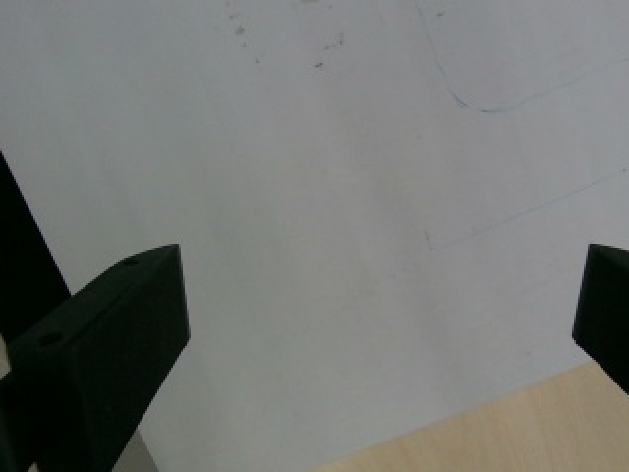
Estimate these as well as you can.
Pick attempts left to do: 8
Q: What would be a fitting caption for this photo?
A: A gripper's dark jaws open above a marked, pale sheet.
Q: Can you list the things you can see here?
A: There are two dark gripper jaws, a large pale sheet with faint lines and smudges, a light wood-look surface, and a black area at the left edge.
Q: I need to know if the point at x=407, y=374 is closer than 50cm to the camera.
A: Yes.
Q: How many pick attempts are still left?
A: There are 8 pick attempts left.
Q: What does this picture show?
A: It shows a view between two dark gripper jaws of a whitish sheet with thin bluish lines and small dark specks, with a light wood-look surface showing at the lower right.
